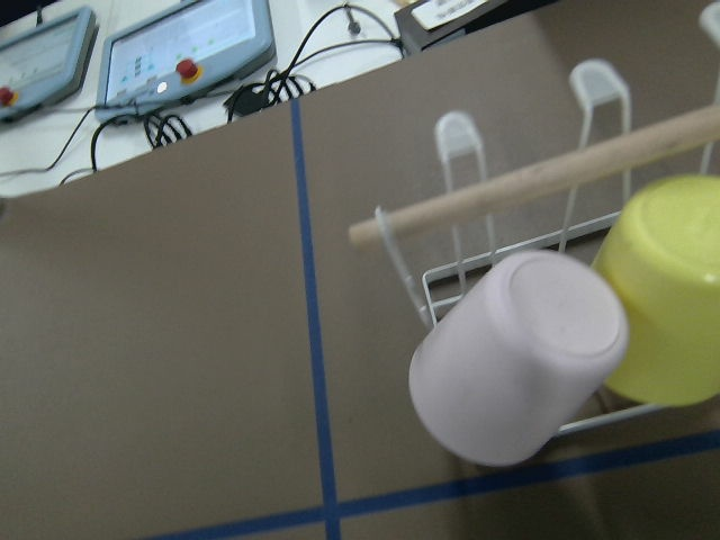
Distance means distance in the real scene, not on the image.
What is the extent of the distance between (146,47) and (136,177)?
0.382 m

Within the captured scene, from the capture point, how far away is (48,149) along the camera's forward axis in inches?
32.87

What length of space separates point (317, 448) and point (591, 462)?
0.175 metres

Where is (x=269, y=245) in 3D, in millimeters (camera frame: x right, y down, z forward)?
(-81, -20, 461)

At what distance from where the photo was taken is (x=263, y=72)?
747mm

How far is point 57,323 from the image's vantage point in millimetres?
497

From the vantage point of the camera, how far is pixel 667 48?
0.426 m

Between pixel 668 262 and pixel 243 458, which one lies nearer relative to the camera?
pixel 668 262

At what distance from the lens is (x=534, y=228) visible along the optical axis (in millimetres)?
387

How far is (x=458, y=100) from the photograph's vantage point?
47.0 cm

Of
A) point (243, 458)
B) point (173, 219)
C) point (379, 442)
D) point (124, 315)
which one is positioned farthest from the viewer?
point (173, 219)

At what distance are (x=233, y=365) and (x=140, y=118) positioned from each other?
507 millimetres

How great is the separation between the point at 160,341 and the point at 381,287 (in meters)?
0.200

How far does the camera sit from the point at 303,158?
49.9cm

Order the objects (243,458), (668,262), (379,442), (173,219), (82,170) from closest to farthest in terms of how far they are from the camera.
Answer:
(668,262) < (379,442) < (243,458) < (173,219) < (82,170)

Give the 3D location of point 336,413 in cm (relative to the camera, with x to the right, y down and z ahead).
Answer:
(-1.7, 10.3, 36.9)

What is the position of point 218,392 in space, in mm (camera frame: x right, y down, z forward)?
(-112, 97, 408)

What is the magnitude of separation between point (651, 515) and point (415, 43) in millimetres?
501

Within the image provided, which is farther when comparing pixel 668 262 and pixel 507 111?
pixel 507 111

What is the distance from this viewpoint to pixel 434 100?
47.9cm

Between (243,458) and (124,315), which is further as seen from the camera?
(124,315)

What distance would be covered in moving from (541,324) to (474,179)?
25.5 cm

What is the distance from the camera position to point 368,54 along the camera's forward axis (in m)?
0.697
